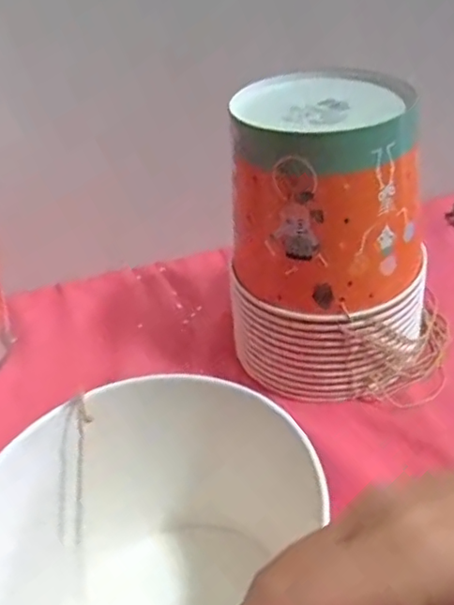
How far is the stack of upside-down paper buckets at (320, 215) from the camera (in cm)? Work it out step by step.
Endpoints: (316, 70), (337, 400)
True size ≈ 26.2 cm
Apparent size = sqrt((337 - 316)^2 + (400 - 70)^2) = 331 px
Focal length ≈ 580 px
Distance = focal length * true size / apparent size = 580 * 26.2 / 331 = 45.9 cm
